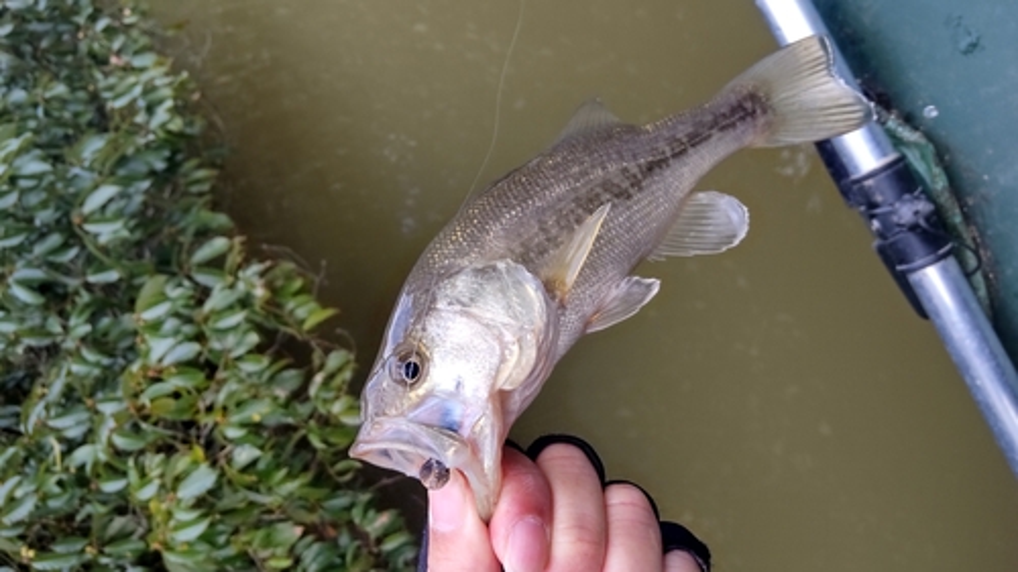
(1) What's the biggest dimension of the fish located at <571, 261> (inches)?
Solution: 7.5 in
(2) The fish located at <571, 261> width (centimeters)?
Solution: 5.6 cm
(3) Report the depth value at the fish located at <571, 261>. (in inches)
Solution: 14.9 in
